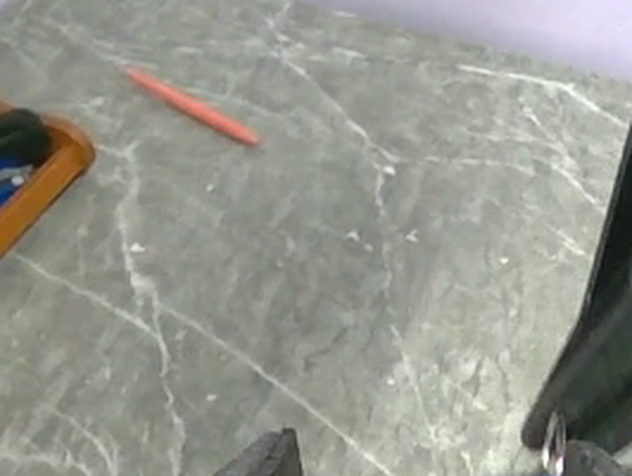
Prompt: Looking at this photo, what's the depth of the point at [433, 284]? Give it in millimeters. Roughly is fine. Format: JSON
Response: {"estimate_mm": 630}

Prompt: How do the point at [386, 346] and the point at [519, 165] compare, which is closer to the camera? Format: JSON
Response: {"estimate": "point at [386, 346]"}

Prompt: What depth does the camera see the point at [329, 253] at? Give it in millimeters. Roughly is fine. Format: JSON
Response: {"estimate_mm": 653}

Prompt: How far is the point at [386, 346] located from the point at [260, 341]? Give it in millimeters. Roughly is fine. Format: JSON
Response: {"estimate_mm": 80}

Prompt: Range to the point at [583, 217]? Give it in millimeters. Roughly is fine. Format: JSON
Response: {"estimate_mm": 677}

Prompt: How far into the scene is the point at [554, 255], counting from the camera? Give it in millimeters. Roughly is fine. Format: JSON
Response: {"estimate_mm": 650}

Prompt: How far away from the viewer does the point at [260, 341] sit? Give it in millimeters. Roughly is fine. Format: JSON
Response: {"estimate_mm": 598}

